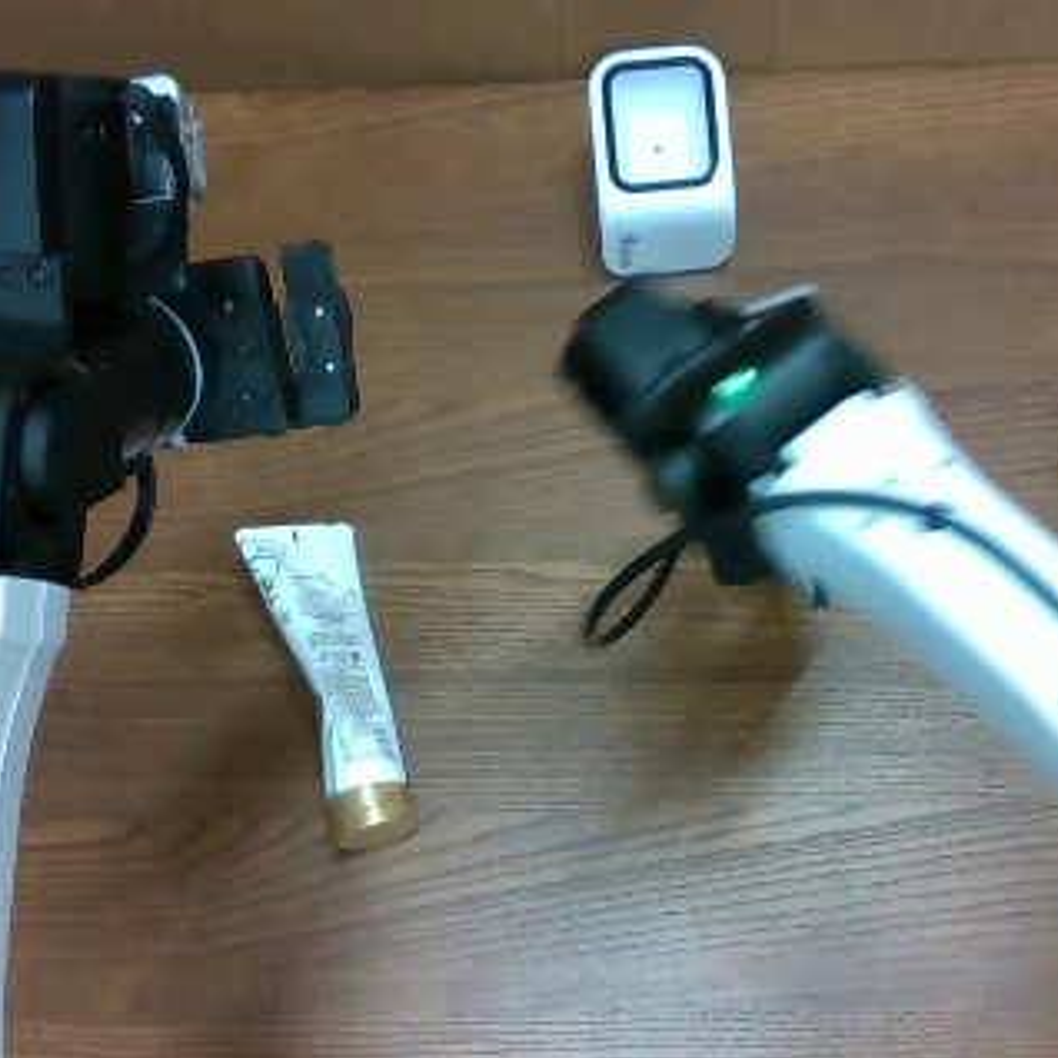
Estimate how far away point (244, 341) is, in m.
0.558
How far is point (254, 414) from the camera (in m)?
0.566
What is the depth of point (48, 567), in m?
0.417
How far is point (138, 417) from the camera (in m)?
0.488
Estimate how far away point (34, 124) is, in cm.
42.4
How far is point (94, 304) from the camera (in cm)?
50.4
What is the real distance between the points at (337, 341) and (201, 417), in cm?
5.9
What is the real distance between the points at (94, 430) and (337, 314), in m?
0.163
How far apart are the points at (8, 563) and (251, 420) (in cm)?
18.5
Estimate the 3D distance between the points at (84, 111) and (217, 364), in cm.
12.9
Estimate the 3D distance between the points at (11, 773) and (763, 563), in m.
0.406
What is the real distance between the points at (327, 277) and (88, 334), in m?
0.124
